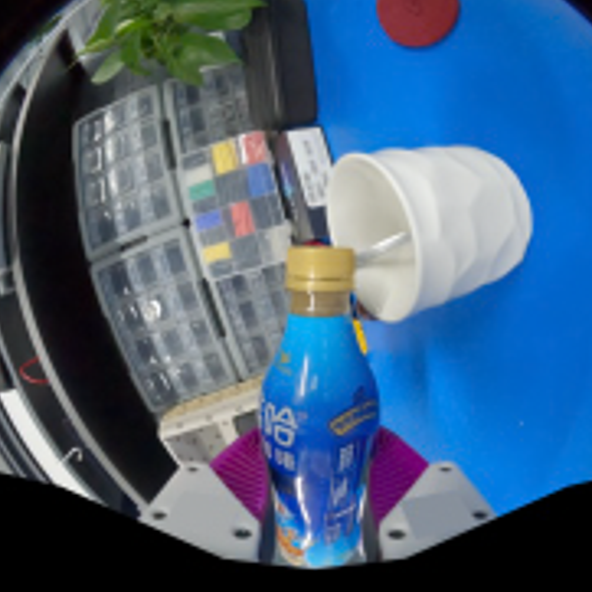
the point at <443, 256> distance from viewpoint	10.0 centimeters.
the point at <521, 446> camera depth	15.3 centimeters.
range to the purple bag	No purple bag visible.
measured depth of the blue plastic bottle	9.1 centimeters.
camera depth of the white ribbed paper cup	9.7 centimeters.
